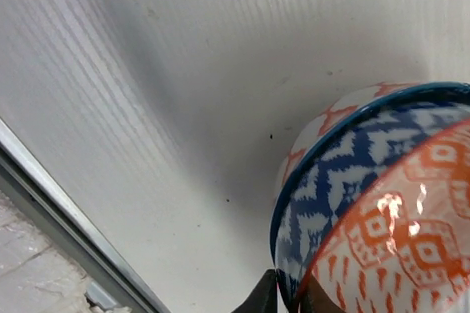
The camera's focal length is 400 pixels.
1. Lateral offset, tool tip to the blue-white zigzag bowl at [338, 158]?
right by 16 millimetres
2. How far does the blue-white zigzag bowl at [338, 158] lie from the point of view of this shot?
about 123 millimetres
3. How far are the gripper fingertips from the red-pink patterned bowl at [434, 218]?
about 84 millimetres
